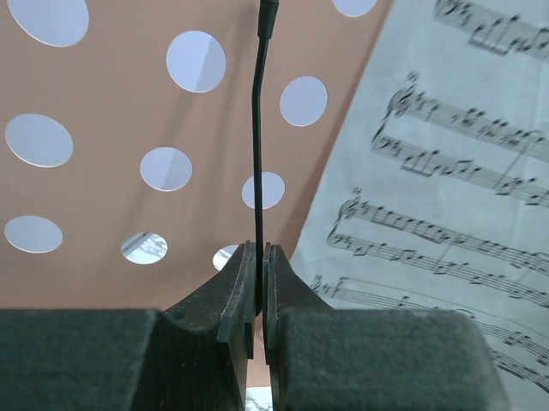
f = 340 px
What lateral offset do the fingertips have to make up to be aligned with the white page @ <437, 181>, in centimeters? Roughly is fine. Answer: For the white page @ <437, 181>: 8 centimeters right.
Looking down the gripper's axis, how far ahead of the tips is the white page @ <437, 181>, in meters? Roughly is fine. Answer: About 0.03 meters.
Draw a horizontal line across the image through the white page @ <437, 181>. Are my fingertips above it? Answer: No.
